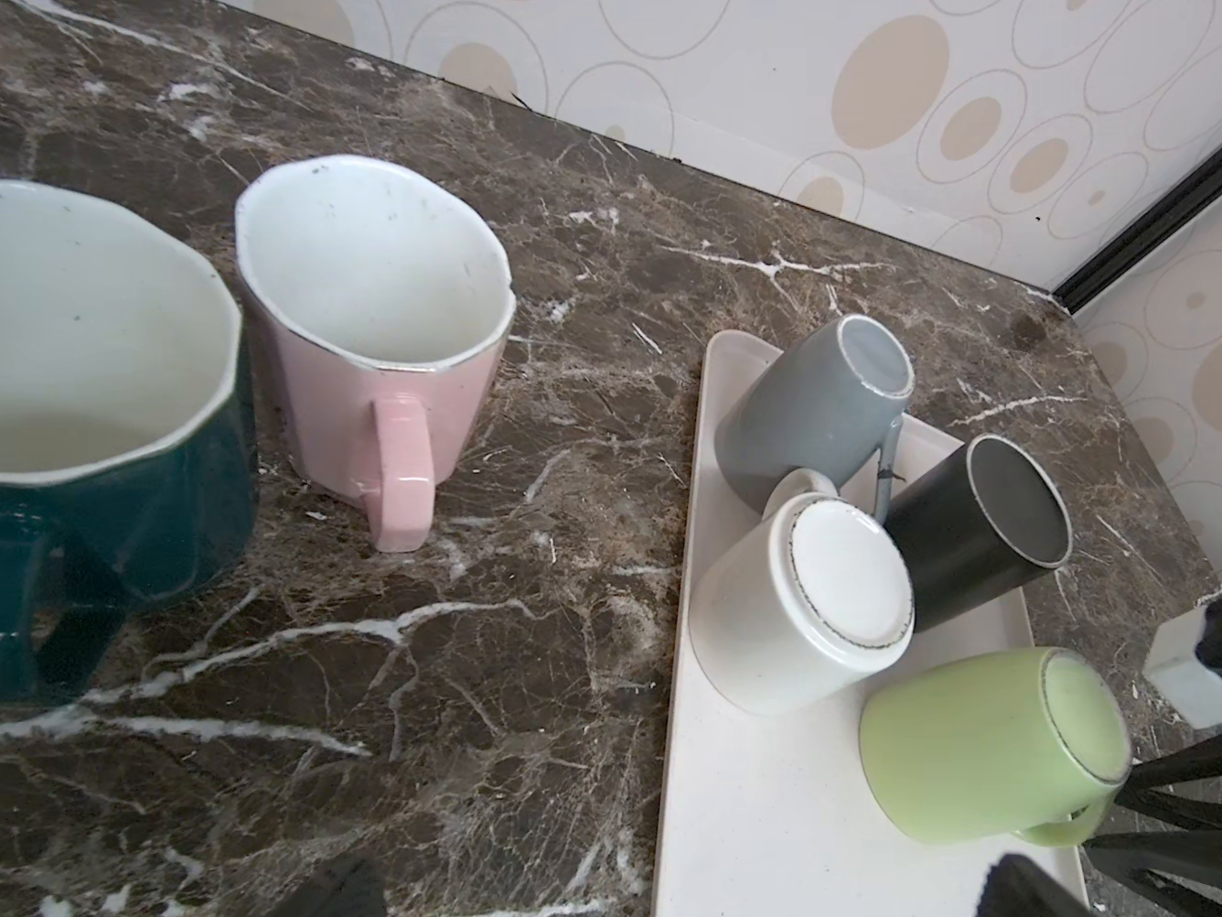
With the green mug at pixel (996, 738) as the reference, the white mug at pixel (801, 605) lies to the left in the picture.
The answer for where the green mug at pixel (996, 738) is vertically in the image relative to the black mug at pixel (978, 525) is down.
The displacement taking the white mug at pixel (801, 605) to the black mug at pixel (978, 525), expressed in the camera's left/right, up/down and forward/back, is 4.1 inches to the right, 1.3 inches up and 2.6 inches forward.
